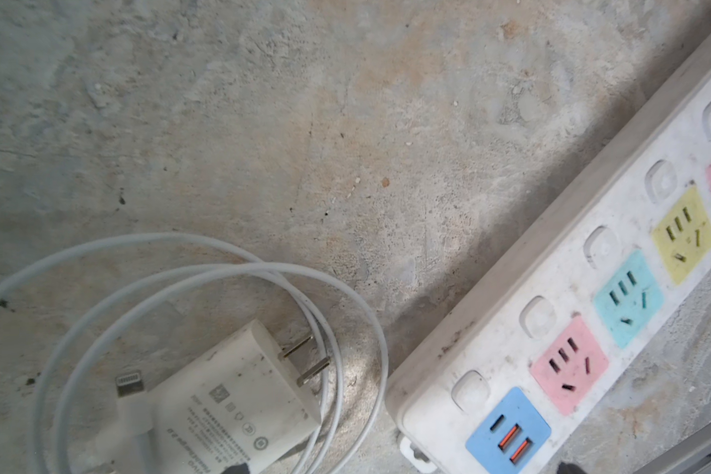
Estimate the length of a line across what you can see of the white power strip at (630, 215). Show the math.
True span ≈ 8.3 cm
Edges: (581, 173), (702, 276)
Span in the image = sqrt((702 - 581)^2 + (276 - 173)^2) = 159 px
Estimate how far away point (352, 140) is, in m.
0.142
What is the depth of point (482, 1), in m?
0.150
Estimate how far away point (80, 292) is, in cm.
12.2
